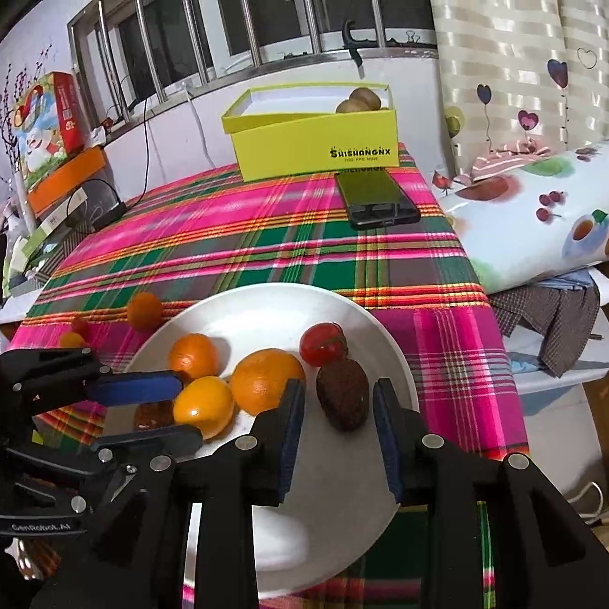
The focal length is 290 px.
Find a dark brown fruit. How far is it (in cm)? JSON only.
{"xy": [341, 381], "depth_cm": 14.4}
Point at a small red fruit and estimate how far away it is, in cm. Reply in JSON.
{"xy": [323, 343], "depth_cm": 16.2}
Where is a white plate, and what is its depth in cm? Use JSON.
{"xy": [338, 504], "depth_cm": 11.7}
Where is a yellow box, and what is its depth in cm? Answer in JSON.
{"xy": [284, 129], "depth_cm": 37.4}
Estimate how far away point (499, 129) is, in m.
0.445
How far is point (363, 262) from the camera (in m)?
0.245
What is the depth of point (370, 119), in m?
0.351
